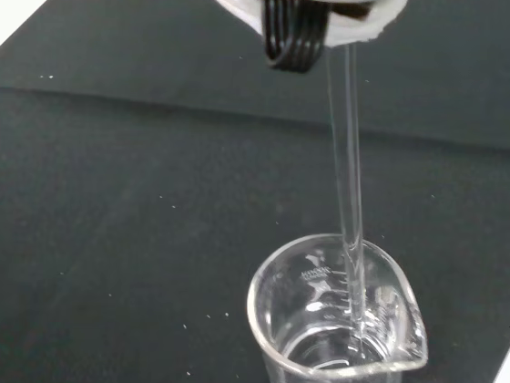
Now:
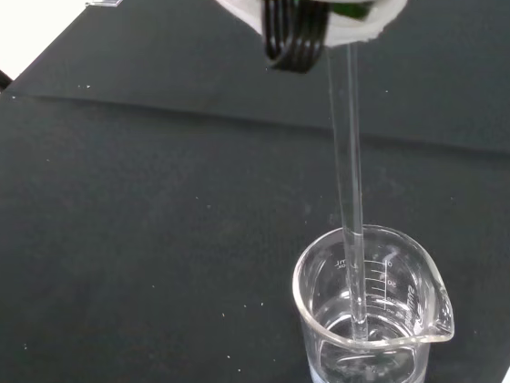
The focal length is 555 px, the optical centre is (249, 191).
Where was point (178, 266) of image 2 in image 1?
[138, 273]
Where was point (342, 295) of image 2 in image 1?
[309, 308]
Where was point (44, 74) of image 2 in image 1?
[4, 64]
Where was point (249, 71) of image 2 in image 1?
[221, 60]
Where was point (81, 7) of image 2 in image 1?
out of view
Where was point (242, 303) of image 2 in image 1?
[206, 313]
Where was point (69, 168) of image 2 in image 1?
[26, 165]
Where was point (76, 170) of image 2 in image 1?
[33, 167]
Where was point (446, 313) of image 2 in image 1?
[418, 334]
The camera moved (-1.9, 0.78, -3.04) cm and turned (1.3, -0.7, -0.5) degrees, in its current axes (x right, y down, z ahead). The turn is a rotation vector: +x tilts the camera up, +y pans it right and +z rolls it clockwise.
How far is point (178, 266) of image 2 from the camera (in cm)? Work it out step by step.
In image 1: (138, 273)
Lens distortion: small
With the camera's turn undone = (138, 273) rotated by (-1.3, 0.7, 0.5) degrees = (144, 285)
Parallax in x = 144 - 178 = -34 px
Pixels from centre = 144 - 249 = -105 px
Depth = (focal length * move right - pixels from centre * move ahead) / parallax = (555 * (-1.9) - (-105) * (-3.04)) / (-34) = (-1054.5 - 319.2) / (-34) = -1373.7 / (-34) = 40.4 cm
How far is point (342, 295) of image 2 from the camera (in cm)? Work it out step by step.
In image 1: (309, 308)
Lens distortion: small
With the camera's turn undone = (309, 308) rotated by (-1.3, 0.7, 0.5) degrees = (315, 322)
Parallax in x = 315 - 342 = -27 px
Pixels from centre = 315 - 249 = 66 px
Depth = (focal length * move right - pixels from centre * move ahead) / parallax = (555 * (-1.9) - 66 * (-3.04)) / (-27) = (-1054.5 - (-200.64)) / (-27) = -853.86 / (-27) = 31.6 cm
